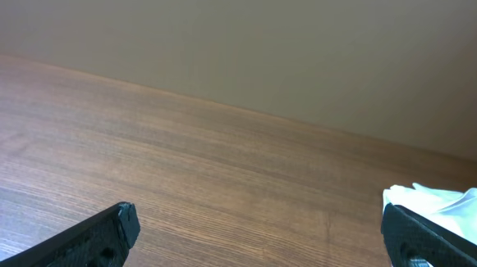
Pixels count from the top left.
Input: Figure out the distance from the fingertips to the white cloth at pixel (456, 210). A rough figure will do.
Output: roughly 449mm
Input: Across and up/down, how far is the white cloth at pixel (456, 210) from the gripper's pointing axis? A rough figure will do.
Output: right 302mm; down 227mm
